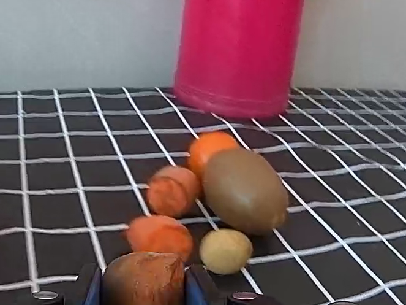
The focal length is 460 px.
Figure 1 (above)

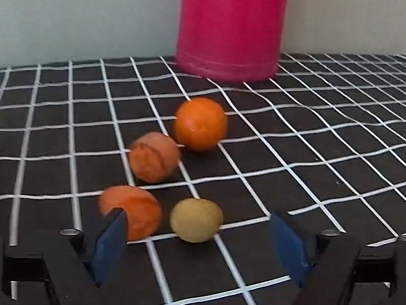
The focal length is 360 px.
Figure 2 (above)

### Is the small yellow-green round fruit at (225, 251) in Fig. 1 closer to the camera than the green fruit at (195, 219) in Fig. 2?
no

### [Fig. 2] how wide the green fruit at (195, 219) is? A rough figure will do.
around 28 mm

